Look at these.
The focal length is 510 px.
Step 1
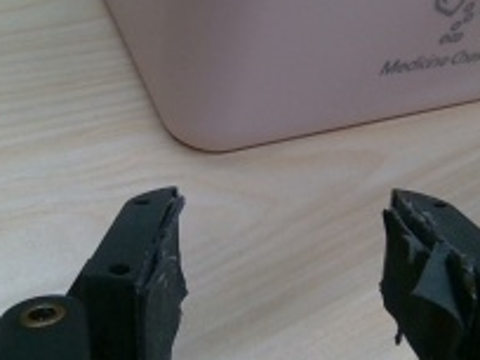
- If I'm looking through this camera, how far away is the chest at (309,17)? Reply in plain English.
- 6.2 inches.
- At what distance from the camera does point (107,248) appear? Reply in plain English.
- Looks like 3.2 inches.
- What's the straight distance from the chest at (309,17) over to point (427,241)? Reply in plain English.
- 3.6 inches
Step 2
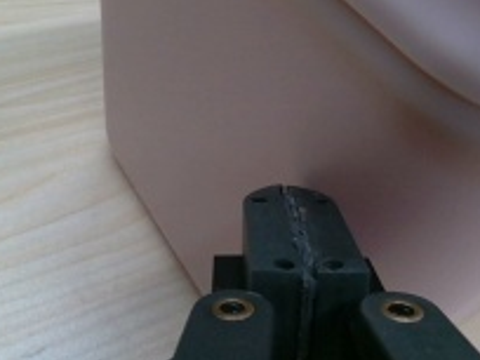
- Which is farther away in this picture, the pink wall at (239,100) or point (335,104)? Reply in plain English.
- That would be the pink wall at (239,100).
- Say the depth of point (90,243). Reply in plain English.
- Maybe 7.5 inches.
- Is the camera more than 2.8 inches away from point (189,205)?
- yes
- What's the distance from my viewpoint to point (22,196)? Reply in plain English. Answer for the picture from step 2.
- It's roughly 7.8 inches from the lens.
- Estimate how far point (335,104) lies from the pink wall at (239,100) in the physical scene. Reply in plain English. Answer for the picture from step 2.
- Around 1.1 inches.
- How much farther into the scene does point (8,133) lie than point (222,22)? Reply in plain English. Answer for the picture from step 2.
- 4.6 inches farther.
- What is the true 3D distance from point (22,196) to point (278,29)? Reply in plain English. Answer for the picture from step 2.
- Roughly 5.7 inches.
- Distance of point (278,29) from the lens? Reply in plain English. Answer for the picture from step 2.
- About 3.5 inches from the camera.
